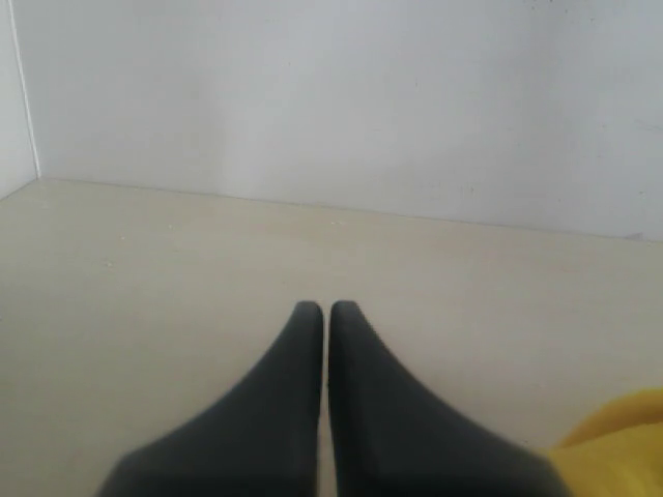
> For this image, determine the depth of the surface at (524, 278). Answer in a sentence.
The image puts the surface at (524, 278) at a depth of 22 inches.
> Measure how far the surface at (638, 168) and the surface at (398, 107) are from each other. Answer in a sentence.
The straight-line distance between the surface at (638, 168) and the surface at (398, 107) is 12 inches.
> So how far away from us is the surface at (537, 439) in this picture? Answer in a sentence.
Relative to the camera, the surface at (537, 439) sits at a depth of 14 inches.
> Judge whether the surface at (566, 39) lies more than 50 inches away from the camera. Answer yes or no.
no
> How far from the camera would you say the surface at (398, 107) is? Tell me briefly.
The surface at (398, 107) is at a depth of 25 inches.
